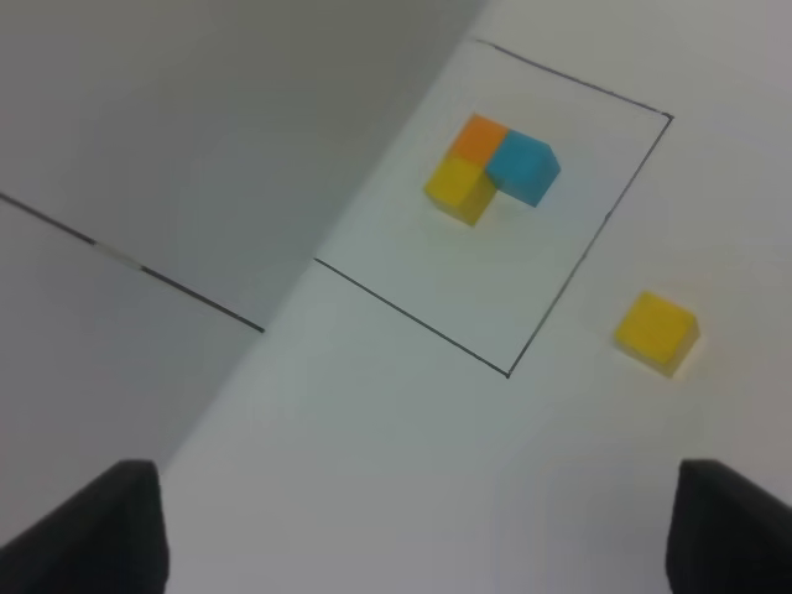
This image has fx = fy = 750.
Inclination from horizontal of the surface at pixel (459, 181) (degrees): 1
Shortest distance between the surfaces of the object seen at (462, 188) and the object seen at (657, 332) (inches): 6.4
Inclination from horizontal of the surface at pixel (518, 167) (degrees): 2
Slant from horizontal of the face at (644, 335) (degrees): 2
